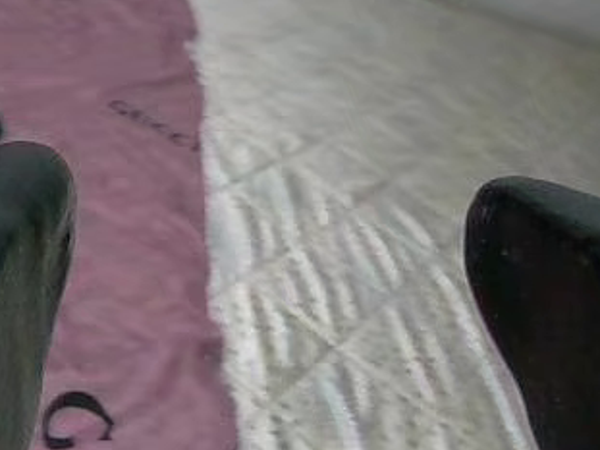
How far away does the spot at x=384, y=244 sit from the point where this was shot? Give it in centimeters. Roughly 78.9 centimeters.
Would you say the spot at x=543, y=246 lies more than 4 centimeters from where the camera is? Yes
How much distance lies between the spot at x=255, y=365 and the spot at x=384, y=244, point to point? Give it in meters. Roughly 0.237 meters.
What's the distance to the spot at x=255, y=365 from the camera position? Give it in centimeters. 60.1 centimeters.
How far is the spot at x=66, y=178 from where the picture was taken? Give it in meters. The depth is 0.096 meters.
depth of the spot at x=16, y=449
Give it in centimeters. About 8.0 centimeters from the camera.
